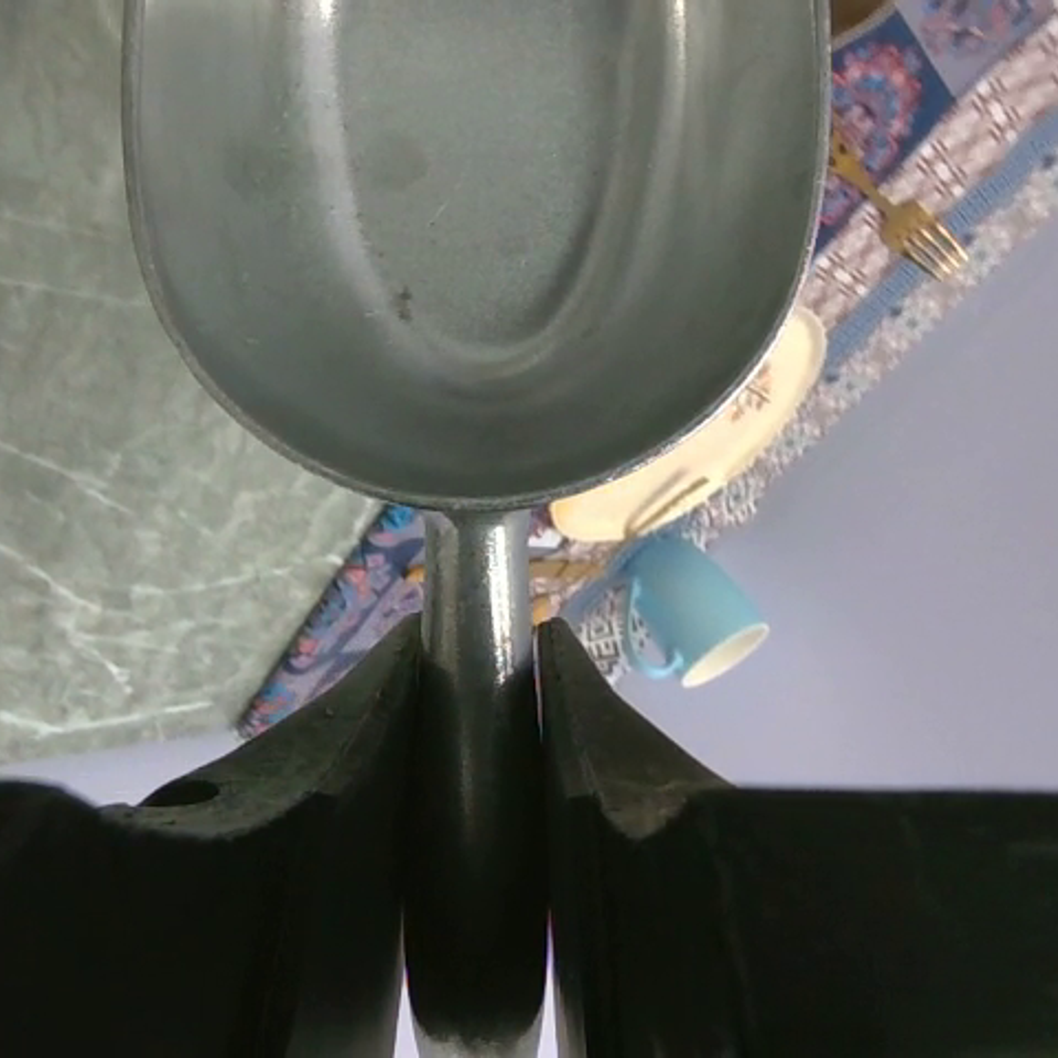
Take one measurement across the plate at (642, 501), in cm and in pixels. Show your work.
Real span: about 20.7 cm
Edge pixels: (581, 541), (825, 345)
Apparent span = sqrt((825 - 581)^2 + (541 - 345)^2) = 313 px
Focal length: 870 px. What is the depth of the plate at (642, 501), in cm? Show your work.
Depth = focal length * real span / apparent span = 870 * 20.7 / 313 = 57.5 cm
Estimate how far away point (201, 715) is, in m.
0.551
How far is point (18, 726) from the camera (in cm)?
45.8
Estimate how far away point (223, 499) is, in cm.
40.2
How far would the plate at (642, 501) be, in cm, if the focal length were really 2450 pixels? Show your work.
Depth = focal length * real span / apparent span = 2450 * 20.7 / 313 = 162.0 cm
